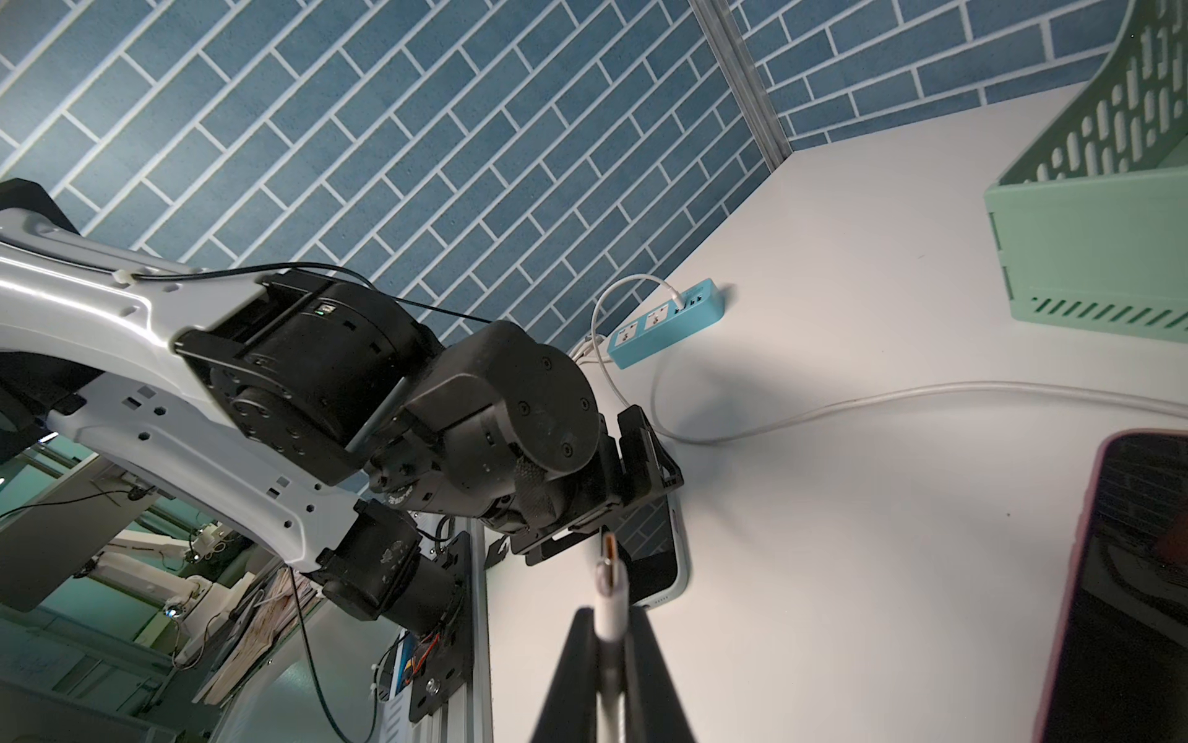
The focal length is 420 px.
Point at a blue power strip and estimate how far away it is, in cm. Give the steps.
Pixel: (666, 326)
Opposite edges: (610, 356), (721, 295)
Size in the image = √((721 − 610)² + (356 − 295)²) = 127 px
Physical size ≈ 16.0 cm
Distance from the camera = focal length × physical size ÷ size in the image = 420 × 16.0 ÷ 127 = 52.9 cm
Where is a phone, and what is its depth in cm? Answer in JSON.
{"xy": [649, 530], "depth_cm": 32.5}
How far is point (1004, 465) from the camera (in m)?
0.215
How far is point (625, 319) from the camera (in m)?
0.679
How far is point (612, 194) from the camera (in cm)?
68.0
